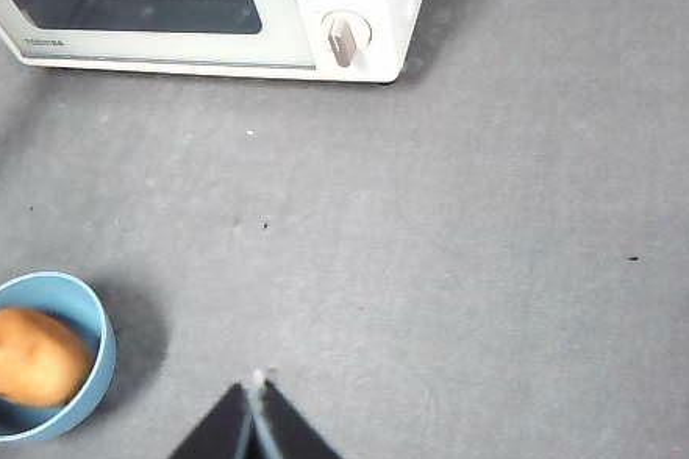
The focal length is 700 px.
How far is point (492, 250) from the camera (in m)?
0.477
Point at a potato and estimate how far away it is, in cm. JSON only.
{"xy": [17, 352], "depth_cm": 46.1}
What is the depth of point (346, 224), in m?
0.518
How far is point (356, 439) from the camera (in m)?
0.440
